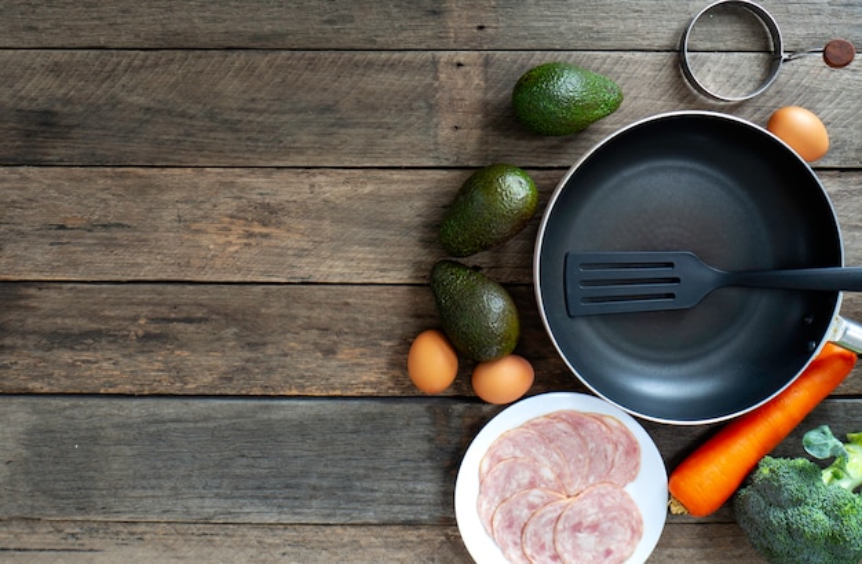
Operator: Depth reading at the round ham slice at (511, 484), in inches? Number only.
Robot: 41.3
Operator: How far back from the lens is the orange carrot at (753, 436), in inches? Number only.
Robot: 40.8
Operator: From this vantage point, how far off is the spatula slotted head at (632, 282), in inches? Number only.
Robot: 40.4
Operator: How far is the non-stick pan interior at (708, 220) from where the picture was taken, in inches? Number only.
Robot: 40.7
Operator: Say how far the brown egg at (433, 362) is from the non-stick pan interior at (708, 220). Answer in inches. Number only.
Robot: 11.2
